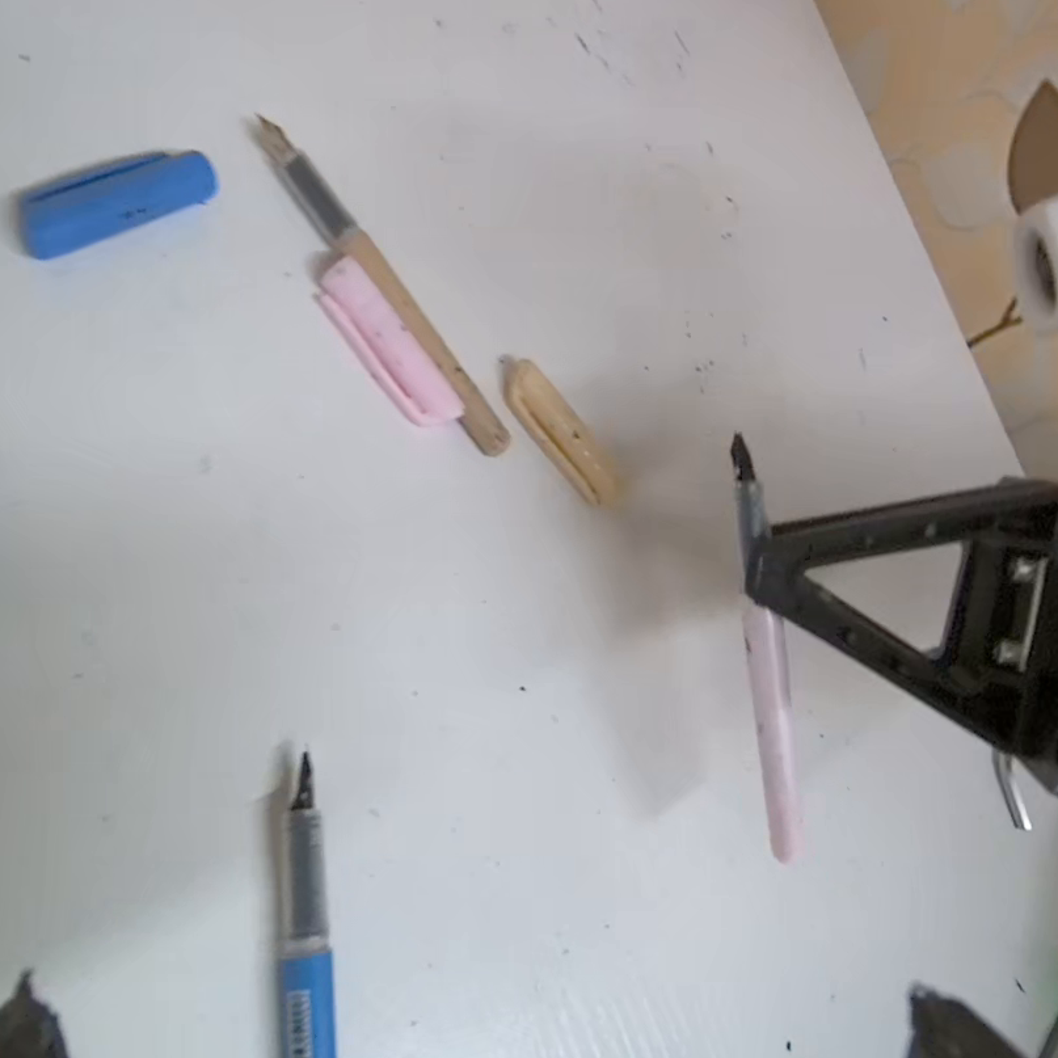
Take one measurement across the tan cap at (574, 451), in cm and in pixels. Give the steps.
True size: about 6.5 cm
Opposite edges: (500, 359), (616, 502)
Size in pixels = sqrt((616 - 500)^2 + (502 - 359)^2) = 184 px
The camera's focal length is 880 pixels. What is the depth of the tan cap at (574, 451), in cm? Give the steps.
Depth = focal length * true size / size in pixels = 880 * 6.5 / 184 = 31.1 cm
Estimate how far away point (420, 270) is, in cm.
30.6
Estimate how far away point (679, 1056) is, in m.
0.270
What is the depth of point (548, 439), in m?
0.315
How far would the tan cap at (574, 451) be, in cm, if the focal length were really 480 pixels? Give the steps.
Depth = focal length * true size / size in pixels = 480 * 6.5 / 184 = 17.0 cm
